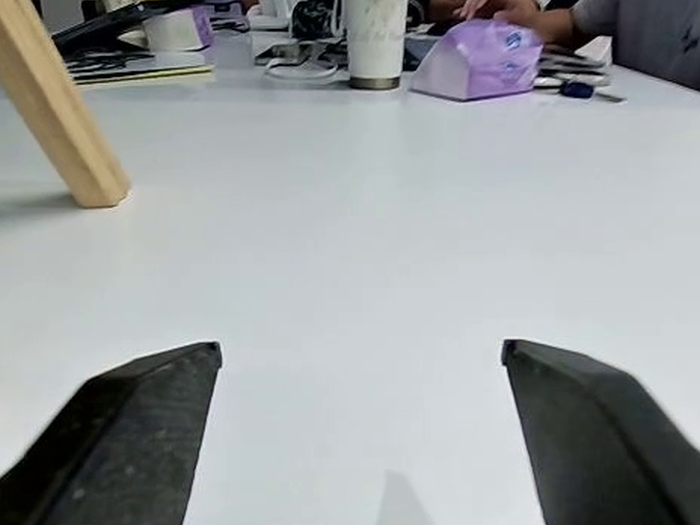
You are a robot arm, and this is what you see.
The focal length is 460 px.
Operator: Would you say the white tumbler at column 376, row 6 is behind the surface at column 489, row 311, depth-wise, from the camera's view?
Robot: Yes
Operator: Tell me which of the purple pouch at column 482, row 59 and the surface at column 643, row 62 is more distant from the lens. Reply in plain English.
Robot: Of the purple pouch at column 482, row 59 and the surface at column 643, row 62, the one farther from the camera is the surface at column 643, row 62.
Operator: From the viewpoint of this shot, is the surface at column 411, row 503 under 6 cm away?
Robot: No
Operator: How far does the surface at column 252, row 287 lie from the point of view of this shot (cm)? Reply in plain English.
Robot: From the lens, the surface at column 252, row 287 is about 20.7 cm away.
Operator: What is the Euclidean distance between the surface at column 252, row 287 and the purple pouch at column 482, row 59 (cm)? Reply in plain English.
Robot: The Euclidean distance from the surface at column 252, row 287 to the purple pouch at column 482, row 59 measures 41.0 cm.
